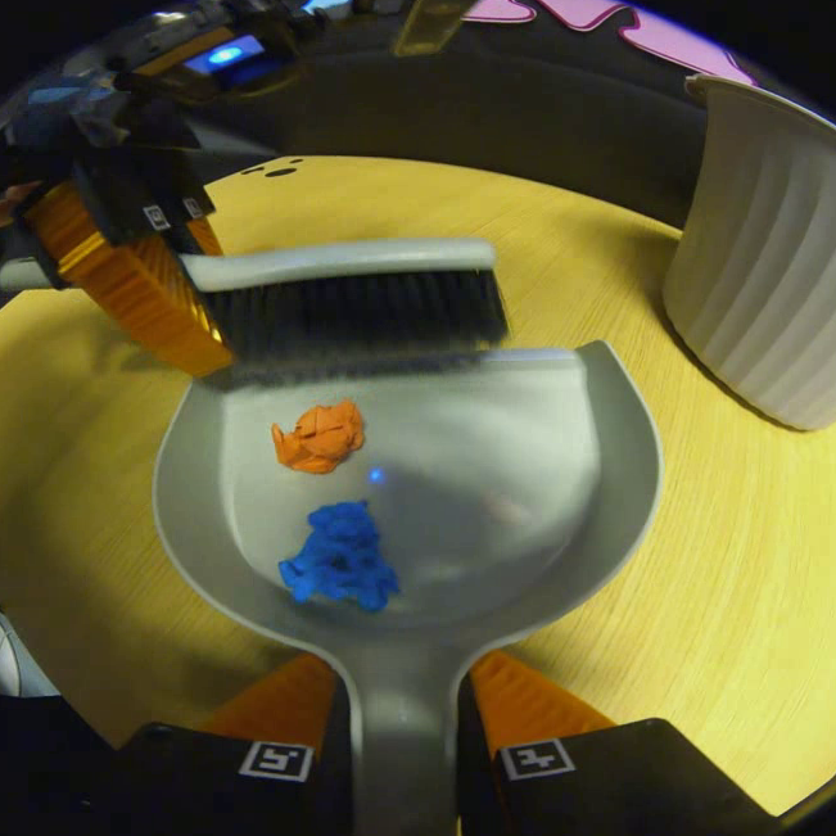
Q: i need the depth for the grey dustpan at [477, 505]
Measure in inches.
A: ~6.2 in
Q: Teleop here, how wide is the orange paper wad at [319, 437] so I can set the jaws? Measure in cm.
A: ~4.0 cm
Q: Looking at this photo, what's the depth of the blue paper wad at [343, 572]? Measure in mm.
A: ~145 mm
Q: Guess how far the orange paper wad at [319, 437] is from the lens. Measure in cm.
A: ~16.7 cm
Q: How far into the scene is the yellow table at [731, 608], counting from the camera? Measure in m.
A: ~0.124 m
